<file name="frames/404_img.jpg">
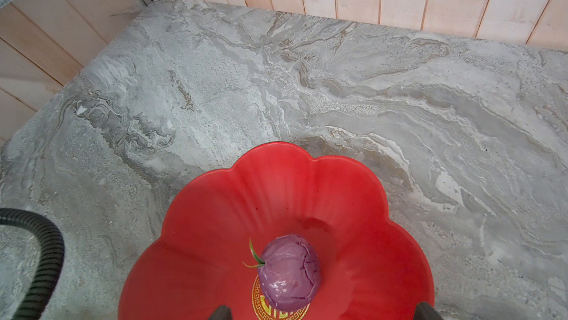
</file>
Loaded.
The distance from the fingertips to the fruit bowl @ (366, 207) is 0.140 m.
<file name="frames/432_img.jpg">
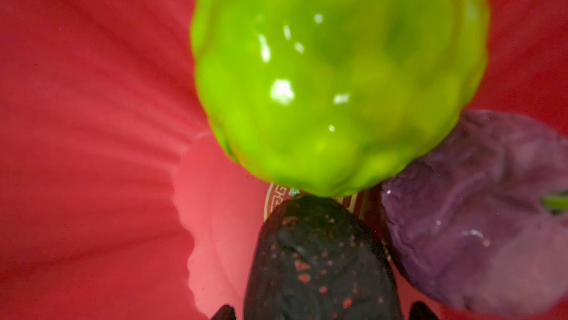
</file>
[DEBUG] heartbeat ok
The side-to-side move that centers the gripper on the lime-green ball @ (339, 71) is 0.004 m right.
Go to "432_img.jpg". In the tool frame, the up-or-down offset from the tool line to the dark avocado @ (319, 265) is 0.040 m up.
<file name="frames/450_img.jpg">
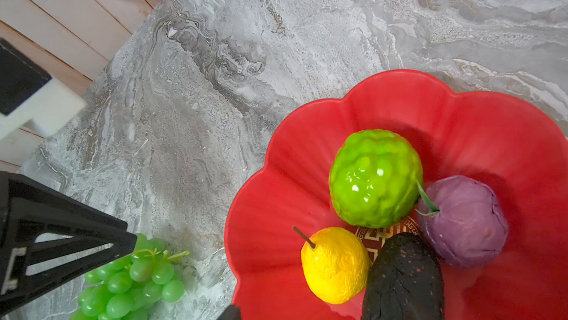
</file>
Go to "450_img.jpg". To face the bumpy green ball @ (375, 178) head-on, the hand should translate 0.037 m right and 0.012 m up.
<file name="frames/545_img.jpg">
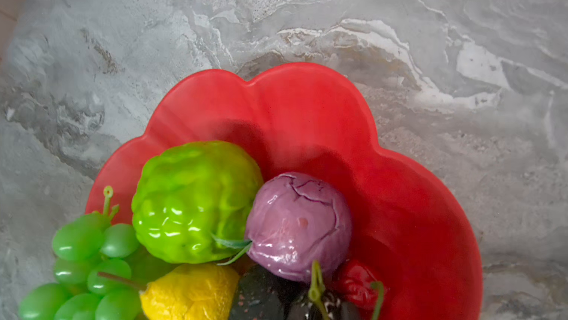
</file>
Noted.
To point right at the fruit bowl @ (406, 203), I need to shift 0.042 m right and 0.022 m up.
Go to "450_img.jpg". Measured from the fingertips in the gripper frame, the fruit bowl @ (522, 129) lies 0.138 m right, 0.037 m up and 0.100 m forward.
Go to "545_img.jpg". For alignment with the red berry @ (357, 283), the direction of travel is right.
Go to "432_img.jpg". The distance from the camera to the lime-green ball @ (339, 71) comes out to 0.038 m.
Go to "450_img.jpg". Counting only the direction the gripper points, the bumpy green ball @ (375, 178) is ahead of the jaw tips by 0.082 m.
